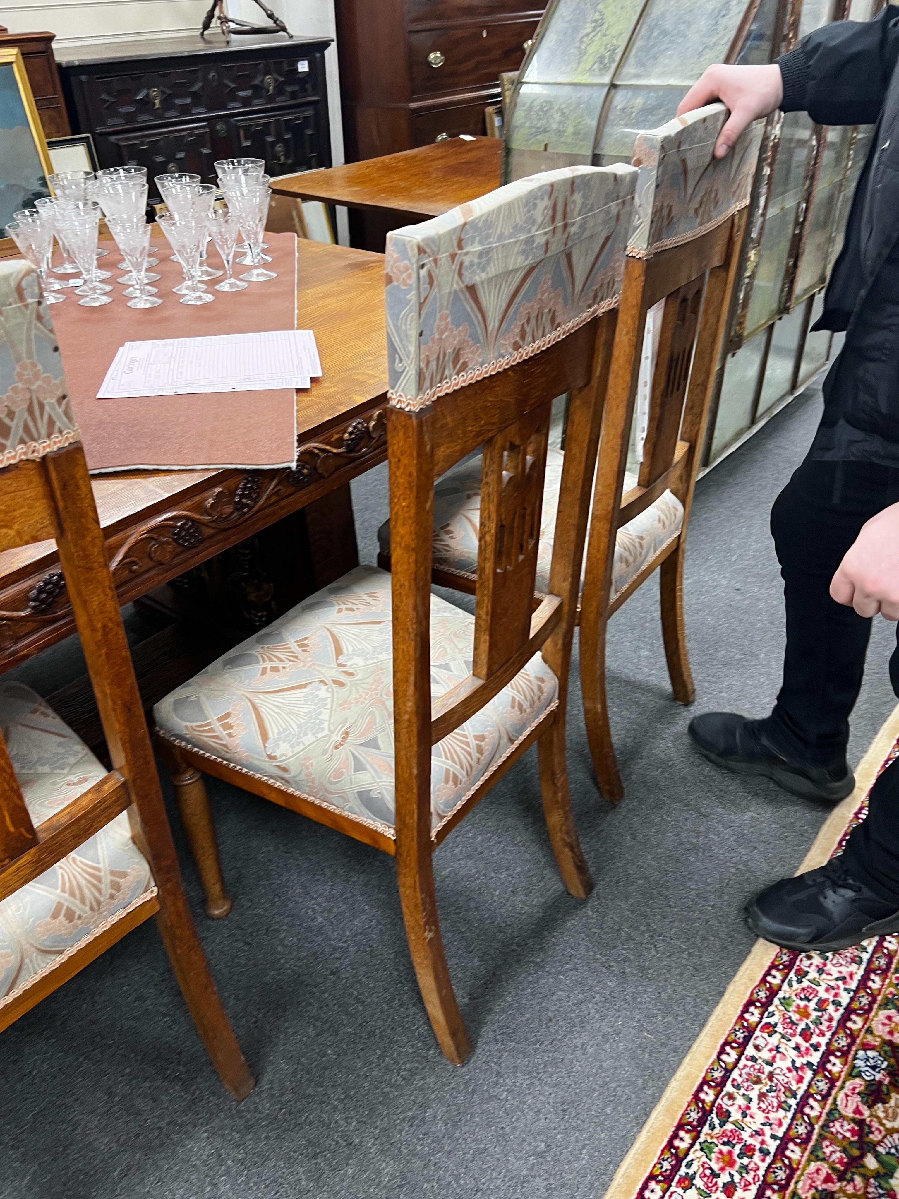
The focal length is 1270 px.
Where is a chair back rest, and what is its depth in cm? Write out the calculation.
Pixel: (495, 395)
Endpoints: (438, 735), (533, 179)
Apparent size = sqrt((533 - 438)^2 + (735 - 179)^2) = 564 px
Real size ≈ 59.7 cm
Depth = focal length * real size / apparent size = 1270 * 59.7 / 564 = 134.4 cm
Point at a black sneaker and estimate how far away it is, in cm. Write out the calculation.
Pixel: (766, 757)
Endpoints: (689, 723), (850, 794)
Apparent size = sqrt((850 - 689)^2 + (794 - 723)^2) = 176 px
Real size ≈ 29.8 cm
Depth = focal length * real size / apparent size = 1270 * 29.8 / 176 = 215.0 cm
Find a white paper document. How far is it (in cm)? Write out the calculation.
Pixel: (212, 365)
Endpoints: (107, 374), (318, 355)
Apparent size = sqrt((318 - 107)^2 + (374 - 355)^2) = 212 px
Real size ≈ 28.8 cm
Depth = focal length * real size / apparent size = 1270 * 28.8 / 212 = 172.5 cm
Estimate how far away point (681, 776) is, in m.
2.183
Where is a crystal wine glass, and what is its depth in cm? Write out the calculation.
Pixel: (85, 248)
Endpoints: (77, 202), (95, 307)
Apparent size = sqrt((95 - 77)^2 + (307 - 202)^2) = 107 px
Real size ≈ 16.1 cm
Depth = focal length * real size / apparent size = 1270 * 16.1 / 107 = 191.1 cm
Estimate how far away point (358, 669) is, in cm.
167.8
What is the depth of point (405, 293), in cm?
121.1
